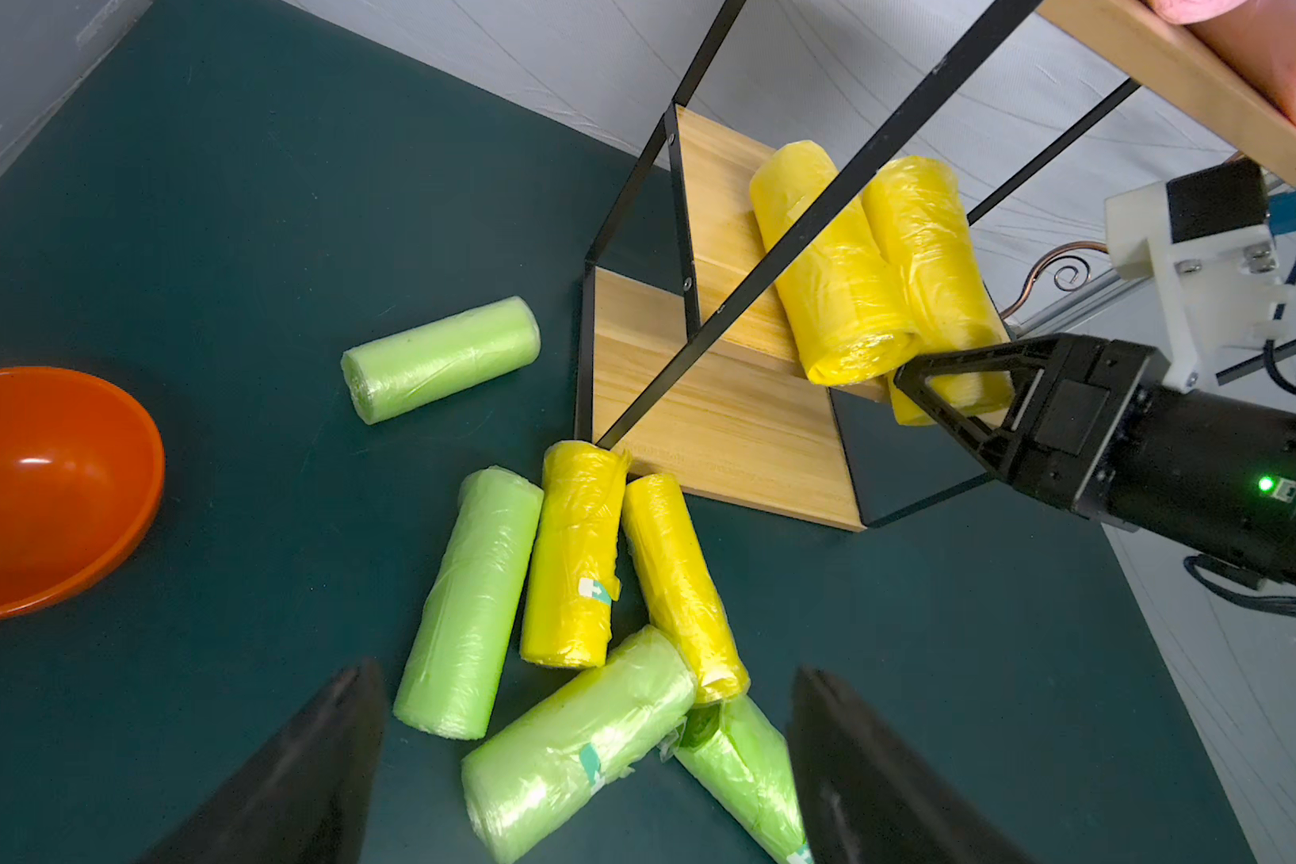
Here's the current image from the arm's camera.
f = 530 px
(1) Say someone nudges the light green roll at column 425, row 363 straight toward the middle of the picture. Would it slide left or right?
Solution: right
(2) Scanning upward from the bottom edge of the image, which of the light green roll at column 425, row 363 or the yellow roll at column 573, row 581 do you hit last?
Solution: the light green roll
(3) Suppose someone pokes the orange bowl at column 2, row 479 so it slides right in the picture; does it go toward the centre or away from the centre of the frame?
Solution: toward the centre
